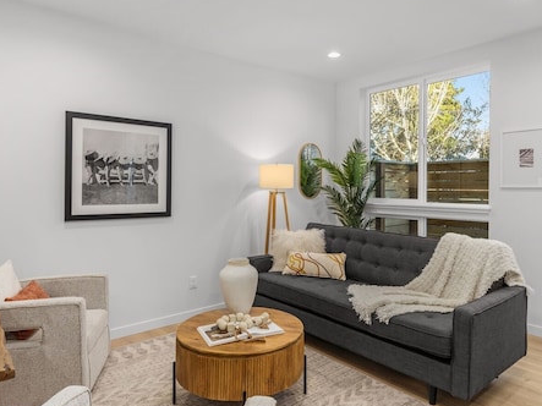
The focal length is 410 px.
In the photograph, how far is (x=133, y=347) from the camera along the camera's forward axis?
3.25 m

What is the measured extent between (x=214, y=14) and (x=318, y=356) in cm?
269

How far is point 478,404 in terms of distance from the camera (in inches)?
93.1

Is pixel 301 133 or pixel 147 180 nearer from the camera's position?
pixel 147 180

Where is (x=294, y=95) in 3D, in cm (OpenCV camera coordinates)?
(28, -125, 468)

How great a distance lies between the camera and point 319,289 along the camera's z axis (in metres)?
3.15

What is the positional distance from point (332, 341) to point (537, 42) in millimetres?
2963

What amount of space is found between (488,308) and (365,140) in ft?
9.55

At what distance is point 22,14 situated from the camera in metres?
2.96

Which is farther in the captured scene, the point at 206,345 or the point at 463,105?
the point at 463,105

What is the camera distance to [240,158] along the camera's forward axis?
4.22 m

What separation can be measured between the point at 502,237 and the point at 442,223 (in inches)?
26.9

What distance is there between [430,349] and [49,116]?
121 inches

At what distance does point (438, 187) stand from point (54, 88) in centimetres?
364

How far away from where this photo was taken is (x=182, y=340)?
7.53ft

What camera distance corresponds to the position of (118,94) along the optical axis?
11.2 ft

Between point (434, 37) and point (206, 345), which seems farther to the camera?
point (434, 37)

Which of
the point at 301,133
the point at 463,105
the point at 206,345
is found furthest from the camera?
the point at 301,133

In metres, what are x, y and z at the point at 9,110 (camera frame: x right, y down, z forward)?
(-1.85, -0.66, 2.94)

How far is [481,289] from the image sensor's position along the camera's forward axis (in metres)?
2.61

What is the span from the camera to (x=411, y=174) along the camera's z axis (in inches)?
176

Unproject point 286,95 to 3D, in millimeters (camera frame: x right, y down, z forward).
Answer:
(187, -1229, 4609)

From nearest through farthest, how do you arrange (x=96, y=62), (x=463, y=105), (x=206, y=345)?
1. (x=206, y=345)
2. (x=96, y=62)
3. (x=463, y=105)
